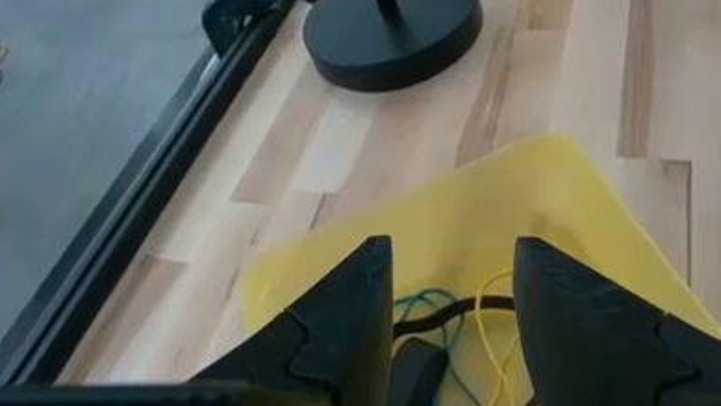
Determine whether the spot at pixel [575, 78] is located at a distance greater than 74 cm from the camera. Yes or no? no
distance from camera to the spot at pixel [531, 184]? Roughly 33.3 cm.
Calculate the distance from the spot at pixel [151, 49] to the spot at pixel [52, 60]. Looks like 50.2 cm.
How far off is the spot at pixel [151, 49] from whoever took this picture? 235.4 cm, roughly.
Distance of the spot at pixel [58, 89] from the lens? It's 237.1 cm away.
